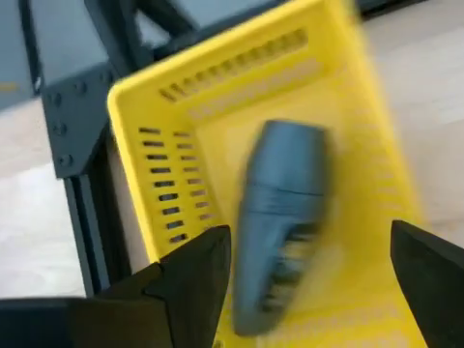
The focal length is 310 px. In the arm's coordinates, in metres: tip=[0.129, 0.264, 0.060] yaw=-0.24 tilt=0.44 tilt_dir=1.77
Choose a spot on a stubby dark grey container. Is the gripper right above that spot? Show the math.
Stubby dark grey container: pixel (282, 203)
Going straight down, the gripper lands at: (317, 222)
Offset right in the image ≈ -0.015 m
Offset up in the image ≈ 0.009 m
Image right, in the arm's axes = (cos(yaw), sin(yaw)) = (cos(-0.24), sin(-0.24)) = (0.971, -0.238)
Image up, in the arm's axes = (-sin(yaw), cos(yaw)) = (0.238, 0.971)
Move = offset right · image right + offset up · image up = -0.015 · (0.971, -0.238) + 0.009 · (0.238, 0.971) = (-0.012, 0.012) m
Target = tip + move = (0.129, 0.264) + (-0.012, 0.012) = (0.117, 0.276) m
Distance to move = √((-0.012)² + 0.012²) = 0.017 m
Lined up (within 0.02 m)? 0.017 < 0.02, so yes
